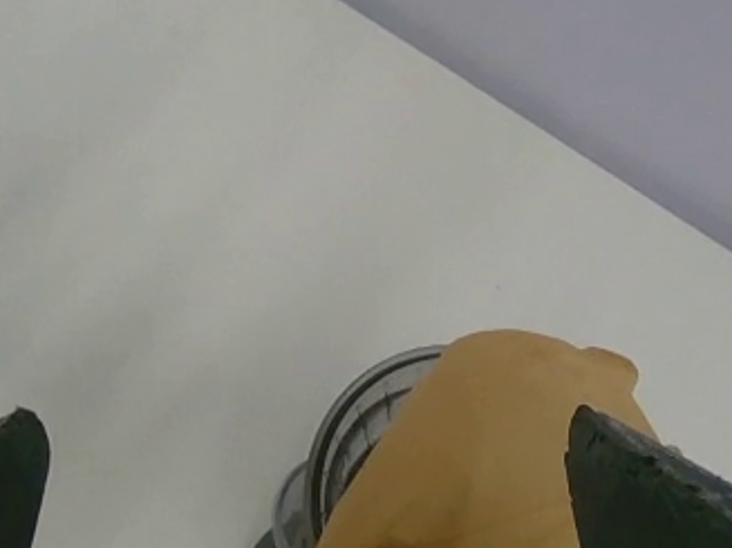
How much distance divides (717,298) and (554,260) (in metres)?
0.119

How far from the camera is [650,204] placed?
62.1cm

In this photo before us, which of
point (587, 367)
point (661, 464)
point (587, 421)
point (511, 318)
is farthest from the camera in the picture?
point (511, 318)

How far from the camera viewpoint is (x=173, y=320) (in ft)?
1.581

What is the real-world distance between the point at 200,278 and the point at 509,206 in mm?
213

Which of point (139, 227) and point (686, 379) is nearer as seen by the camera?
point (139, 227)

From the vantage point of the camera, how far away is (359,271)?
0.530 metres

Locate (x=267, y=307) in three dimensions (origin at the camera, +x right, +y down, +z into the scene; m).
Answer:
(-0.057, 0.020, 0.502)

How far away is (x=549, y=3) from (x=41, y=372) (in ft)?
1.235

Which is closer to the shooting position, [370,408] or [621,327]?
[370,408]

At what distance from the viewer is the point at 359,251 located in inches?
21.11

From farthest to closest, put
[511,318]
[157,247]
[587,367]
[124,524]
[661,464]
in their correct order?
1. [511,318]
2. [157,247]
3. [124,524]
4. [587,367]
5. [661,464]

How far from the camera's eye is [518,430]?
9.33 inches

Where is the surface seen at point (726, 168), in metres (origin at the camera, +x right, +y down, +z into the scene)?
(0.236, -0.068, 0.587)

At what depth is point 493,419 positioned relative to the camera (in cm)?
23.7

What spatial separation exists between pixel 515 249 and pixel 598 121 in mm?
115

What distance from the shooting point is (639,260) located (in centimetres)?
59.5

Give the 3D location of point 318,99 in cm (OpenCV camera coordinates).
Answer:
(-3.1, -11.4, 58.2)

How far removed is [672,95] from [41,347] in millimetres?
410

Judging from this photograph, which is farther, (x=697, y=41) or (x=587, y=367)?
(x=697, y=41)

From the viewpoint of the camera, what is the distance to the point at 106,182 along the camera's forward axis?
1.671 ft

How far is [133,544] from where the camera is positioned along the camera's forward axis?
42.1 centimetres
